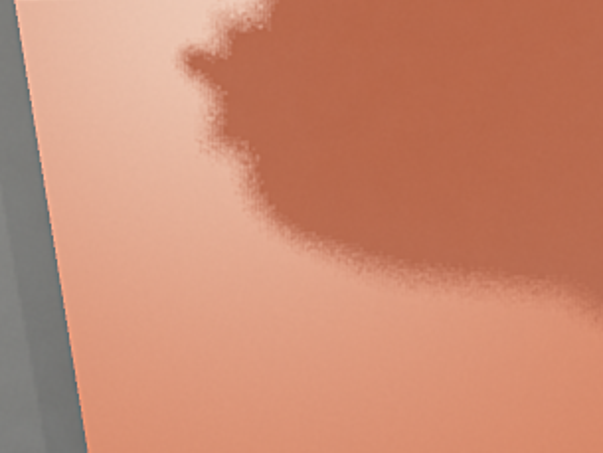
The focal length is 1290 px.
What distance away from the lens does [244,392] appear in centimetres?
22.7

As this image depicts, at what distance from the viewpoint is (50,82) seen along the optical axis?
0.680 ft

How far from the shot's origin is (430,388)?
0.728ft

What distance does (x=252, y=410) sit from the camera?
229 mm

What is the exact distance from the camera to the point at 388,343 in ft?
0.720

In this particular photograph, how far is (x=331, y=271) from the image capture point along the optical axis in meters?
0.215

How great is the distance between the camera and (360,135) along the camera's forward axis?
204 mm

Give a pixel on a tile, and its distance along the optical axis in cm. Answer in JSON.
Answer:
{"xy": [333, 224], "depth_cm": 21.1}
